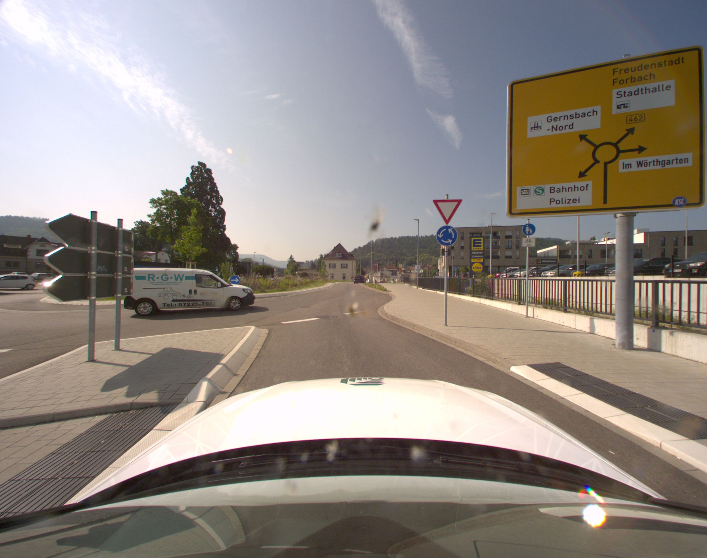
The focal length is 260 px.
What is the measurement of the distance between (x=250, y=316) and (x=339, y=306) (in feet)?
15.3

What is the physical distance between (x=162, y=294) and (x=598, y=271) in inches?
947

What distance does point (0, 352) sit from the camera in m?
5.38

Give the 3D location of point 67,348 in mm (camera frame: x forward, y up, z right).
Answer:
(5656, -1497, -6219)

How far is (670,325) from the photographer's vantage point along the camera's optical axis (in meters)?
10.3

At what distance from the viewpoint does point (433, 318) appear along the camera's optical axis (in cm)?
857

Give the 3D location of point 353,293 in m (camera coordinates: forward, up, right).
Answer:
(20.87, -1.29, -0.39)

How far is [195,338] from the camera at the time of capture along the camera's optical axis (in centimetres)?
585

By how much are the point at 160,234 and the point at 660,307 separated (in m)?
59.6

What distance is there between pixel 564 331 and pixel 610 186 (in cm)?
337

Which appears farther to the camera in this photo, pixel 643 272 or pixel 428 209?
pixel 643 272

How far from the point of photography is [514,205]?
220 inches

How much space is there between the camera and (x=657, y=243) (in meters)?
71.6

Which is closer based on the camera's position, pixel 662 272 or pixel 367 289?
pixel 662 272

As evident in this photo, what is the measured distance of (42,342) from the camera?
20.6 feet

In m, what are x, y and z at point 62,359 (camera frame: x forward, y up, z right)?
(4.39, -1.35, -4.92)

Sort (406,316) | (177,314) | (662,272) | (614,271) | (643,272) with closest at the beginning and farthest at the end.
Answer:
(406,316) < (177,314) < (662,272) < (643,272) < (614,271)

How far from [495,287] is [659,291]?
8948 millimetres

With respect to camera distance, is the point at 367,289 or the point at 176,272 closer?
the point at 176,272

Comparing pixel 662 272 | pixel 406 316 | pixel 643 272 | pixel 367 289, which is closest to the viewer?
pixel 406 316

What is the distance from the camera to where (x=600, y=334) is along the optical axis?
6.15 metres

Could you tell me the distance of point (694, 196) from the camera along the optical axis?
15.4ft

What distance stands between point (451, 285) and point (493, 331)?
43.3ft
